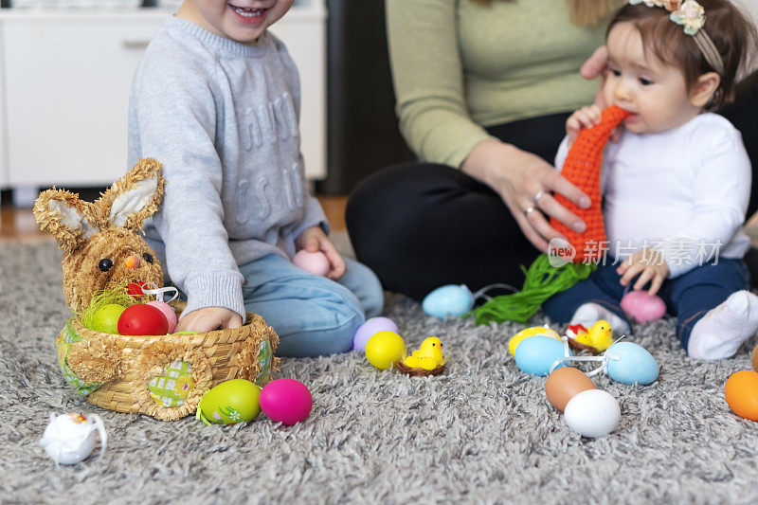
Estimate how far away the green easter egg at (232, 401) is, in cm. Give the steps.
Endpoints: (197, 407), (260, 407)
Physical span ≈ 6.4 cm
Span in the image = 260 − 197 = 63 px
Focal length ≈ 780 px
Depth = focal length × physical span / span in the image = 780 × 6.4 / 63 = 79.2 cm
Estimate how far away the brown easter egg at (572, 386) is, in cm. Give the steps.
Endpoints: (547, 399), (585, 373)
Physical span ≈ 4.9 cm
Span in the image = √((585 − 547)² + (399 − 373)²) = 46 px
Depth = focal length × physical span / span in the image = 780 × 4.9 / 46 = 83.1 cm
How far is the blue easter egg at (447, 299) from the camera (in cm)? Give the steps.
Endpoints: (421, 304), (474, 299)
Physical span ≈ 8.5 cm
Span in the image = √((474 − 421)² + (304 − 299)²) = 53 px
Depth = focal length × physical span / span in the image = 780 × 8.5 / 53 = 125.1 cm
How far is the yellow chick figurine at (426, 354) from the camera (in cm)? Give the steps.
Endpoints: (402, 361), (445, 361)
Physical span ≈ 5.5 cm
Span in the image = 445 − 402 = 43 px
Depth = focal length × physical span / span in the image = 780 × 5.5 / 43 = 99.8 cm
